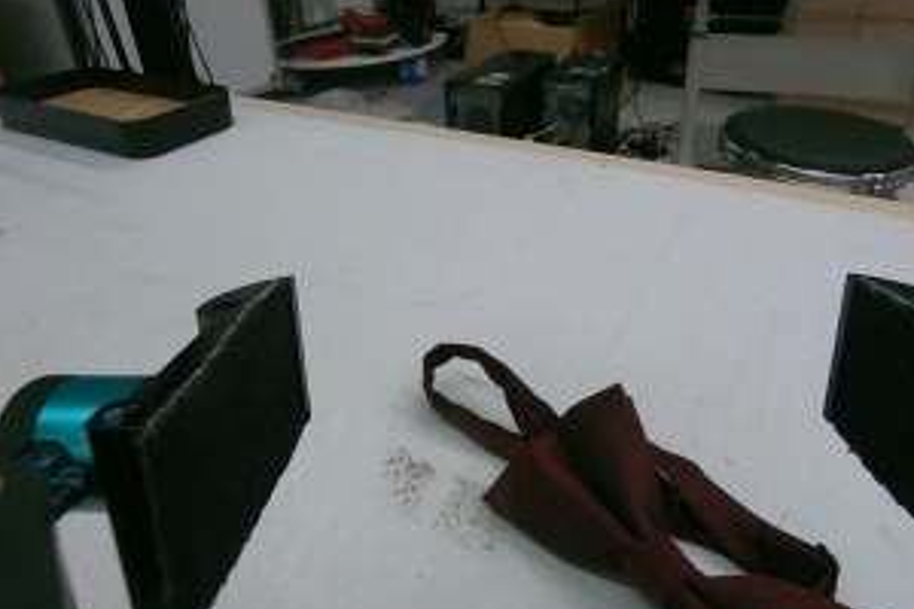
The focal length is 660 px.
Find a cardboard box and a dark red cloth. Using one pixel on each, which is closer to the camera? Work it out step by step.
Cardboard box: at (516, 28), depth ≈ 261.0 cm
Dark red cloth: at (592, 491), depth ≈ 20.5 cm
Depths: 20.5 < 261.0
Closer: dark red cloth
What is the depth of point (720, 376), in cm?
27.2
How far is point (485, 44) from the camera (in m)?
2.734
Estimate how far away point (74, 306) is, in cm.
32.6
